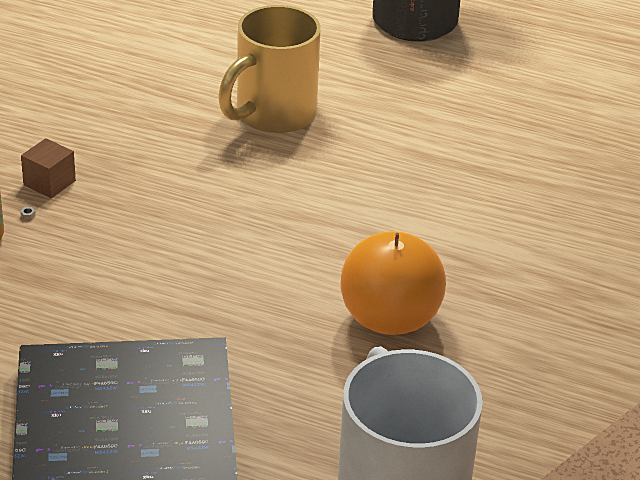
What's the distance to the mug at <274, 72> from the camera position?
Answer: 1.333 m
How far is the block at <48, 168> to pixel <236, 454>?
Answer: 0.307 m
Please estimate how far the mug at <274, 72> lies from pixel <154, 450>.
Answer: 0.385 m
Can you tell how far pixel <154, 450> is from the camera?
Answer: 1.064 m
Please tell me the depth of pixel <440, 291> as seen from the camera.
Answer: 1.159 m
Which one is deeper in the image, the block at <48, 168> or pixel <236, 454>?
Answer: the block at <48, 168>
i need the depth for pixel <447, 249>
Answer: 1.261 m
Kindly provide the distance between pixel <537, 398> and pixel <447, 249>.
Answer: 0.165 m
